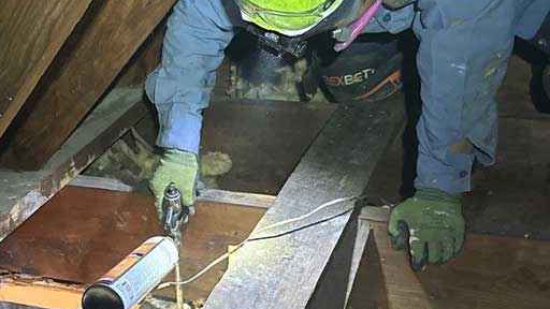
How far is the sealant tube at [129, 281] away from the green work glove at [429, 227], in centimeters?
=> 46.3
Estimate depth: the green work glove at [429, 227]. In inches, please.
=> 56.1
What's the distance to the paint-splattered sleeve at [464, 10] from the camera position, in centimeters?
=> 139.0
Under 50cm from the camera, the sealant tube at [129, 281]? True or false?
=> false
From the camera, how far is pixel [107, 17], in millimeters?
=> 1437
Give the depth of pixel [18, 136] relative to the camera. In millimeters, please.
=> 1542
